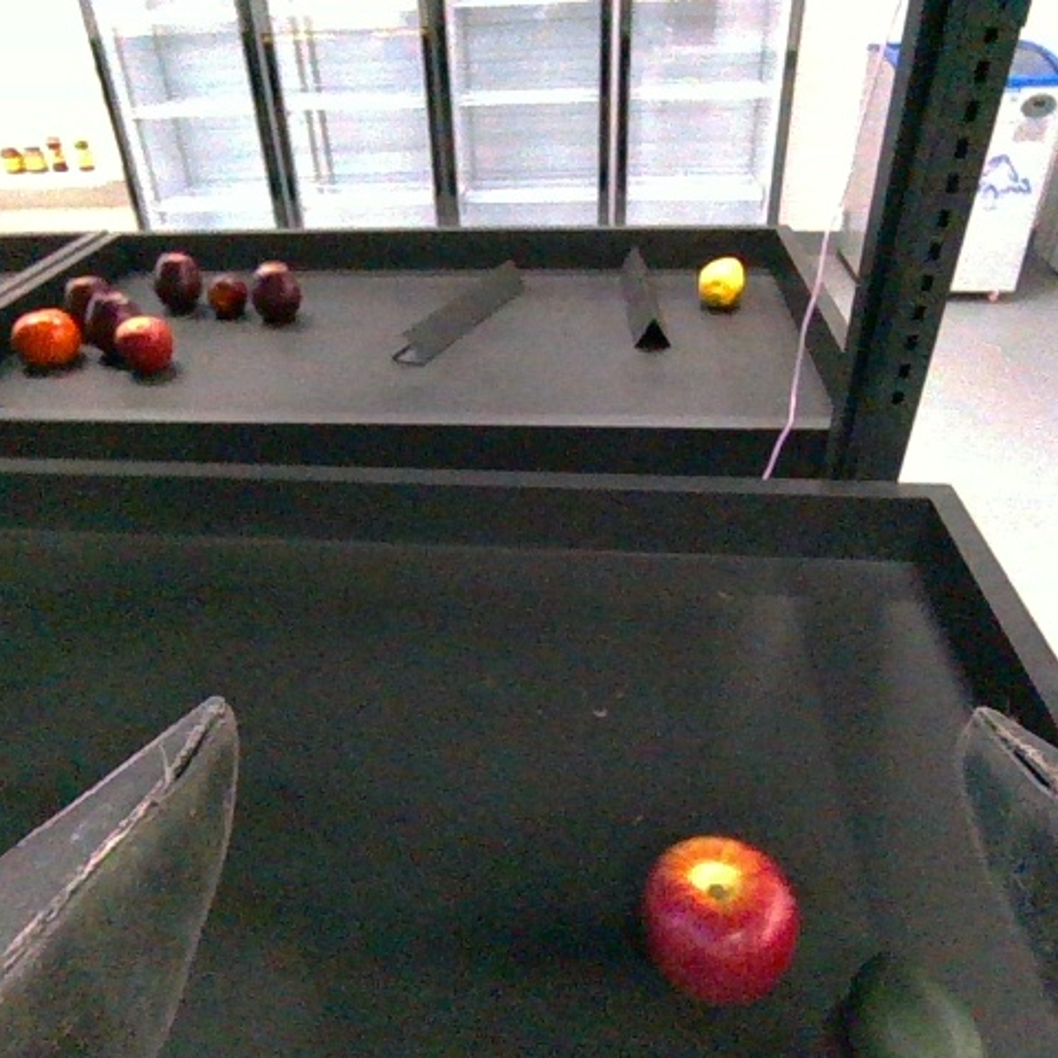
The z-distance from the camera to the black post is 65.4 cm.
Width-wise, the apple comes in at 7.9 cm.
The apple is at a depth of 44.4 cm.
